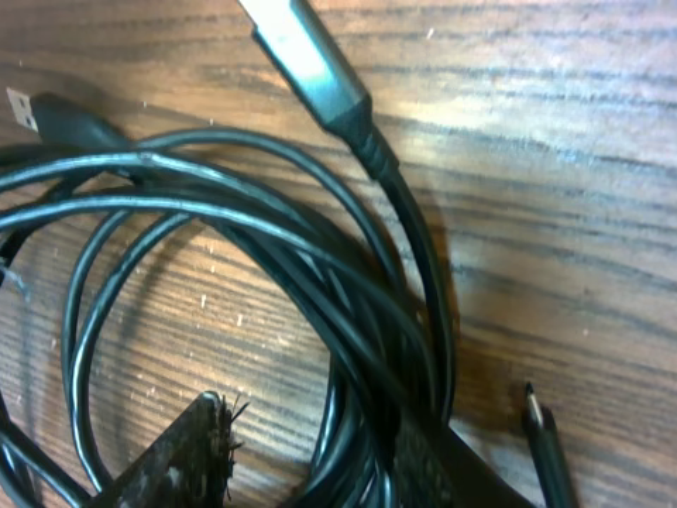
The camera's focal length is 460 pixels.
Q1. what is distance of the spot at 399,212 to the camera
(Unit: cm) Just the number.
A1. 10.9

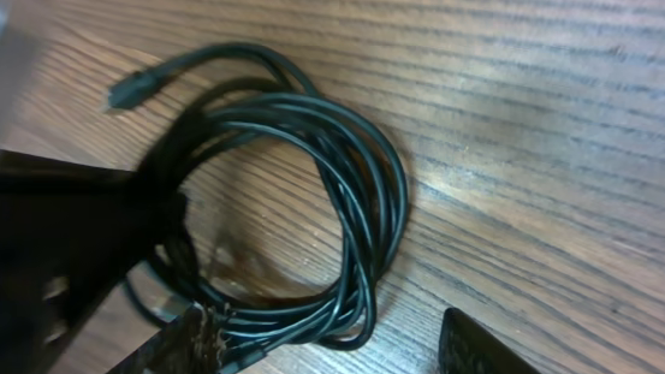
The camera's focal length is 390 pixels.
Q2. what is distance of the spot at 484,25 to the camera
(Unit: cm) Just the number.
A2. 15.2

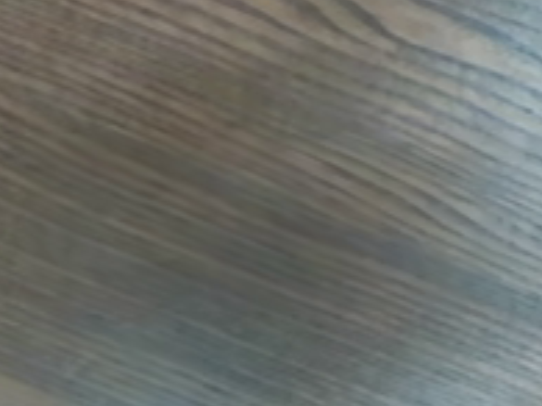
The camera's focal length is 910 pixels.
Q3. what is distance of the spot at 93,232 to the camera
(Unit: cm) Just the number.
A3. 29.7

